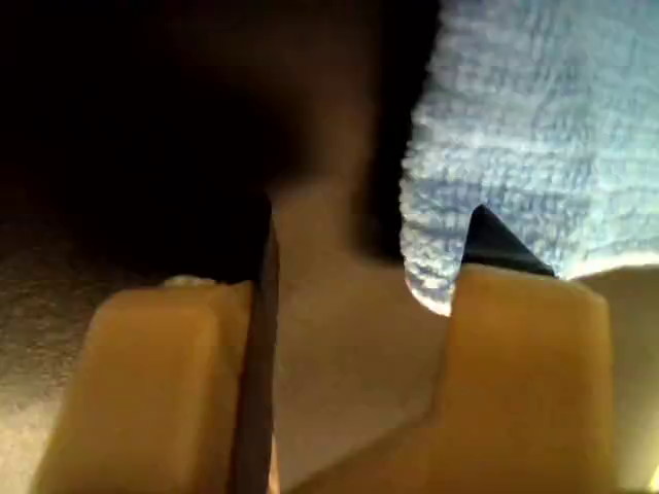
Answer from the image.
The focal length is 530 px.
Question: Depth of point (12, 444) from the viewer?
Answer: Maybe 13 cm.

